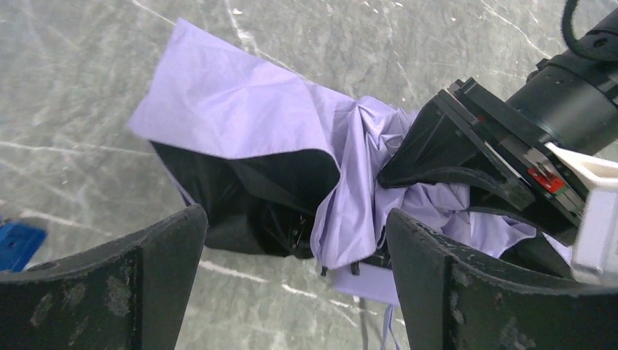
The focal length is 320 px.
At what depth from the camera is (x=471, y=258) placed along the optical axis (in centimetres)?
8.7

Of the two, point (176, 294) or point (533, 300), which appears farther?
point (176, 294)

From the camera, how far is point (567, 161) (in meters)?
0.149

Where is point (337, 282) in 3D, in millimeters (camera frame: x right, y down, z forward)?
(23, 84, 250)

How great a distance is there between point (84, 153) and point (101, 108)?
0.152ft

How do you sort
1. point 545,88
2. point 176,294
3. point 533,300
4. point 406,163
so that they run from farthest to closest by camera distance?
point 406,163
point 545,88
point 176,294
point 533,300

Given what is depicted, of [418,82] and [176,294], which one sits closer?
[176,294]

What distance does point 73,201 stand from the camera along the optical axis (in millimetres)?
267

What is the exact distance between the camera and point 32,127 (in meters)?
0.283

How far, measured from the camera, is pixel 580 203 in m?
0.161

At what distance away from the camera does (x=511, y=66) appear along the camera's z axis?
35.6 cm

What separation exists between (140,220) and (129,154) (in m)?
0.063

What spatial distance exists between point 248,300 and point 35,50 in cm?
31.8

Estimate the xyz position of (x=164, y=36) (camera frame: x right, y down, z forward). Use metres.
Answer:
(-0.150, -0.146, 0.325)

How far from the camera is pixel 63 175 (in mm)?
273

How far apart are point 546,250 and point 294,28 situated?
0.314 metres

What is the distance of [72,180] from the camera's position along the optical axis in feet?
0.892
